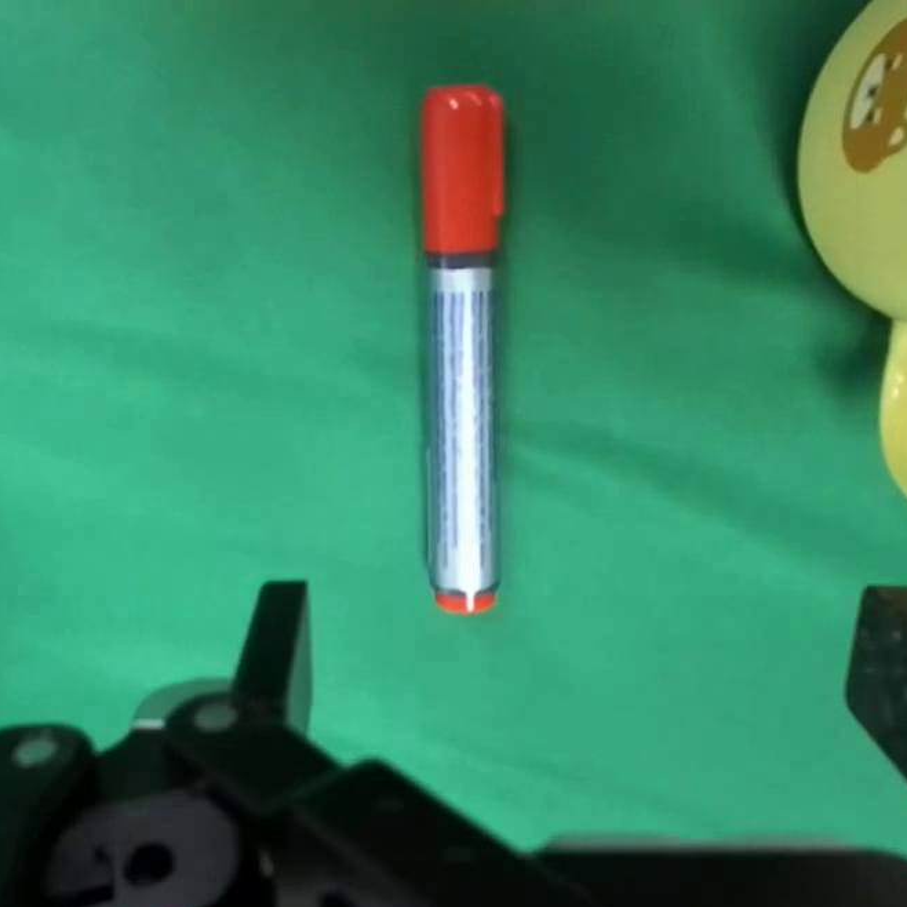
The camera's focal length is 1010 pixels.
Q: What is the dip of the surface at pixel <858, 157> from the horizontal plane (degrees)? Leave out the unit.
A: 89
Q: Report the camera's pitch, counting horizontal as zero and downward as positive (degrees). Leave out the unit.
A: 72
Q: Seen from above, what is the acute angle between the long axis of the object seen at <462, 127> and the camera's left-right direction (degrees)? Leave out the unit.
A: 90
